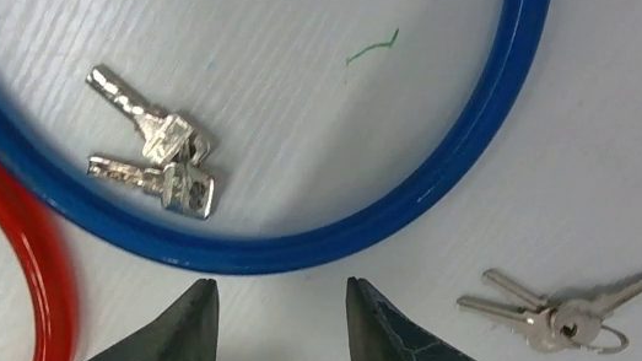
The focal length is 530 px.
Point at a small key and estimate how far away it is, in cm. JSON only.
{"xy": [181, 183], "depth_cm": 16.6}
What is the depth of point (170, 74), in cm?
15.5
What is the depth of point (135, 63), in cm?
15.4
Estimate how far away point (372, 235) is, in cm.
16.8
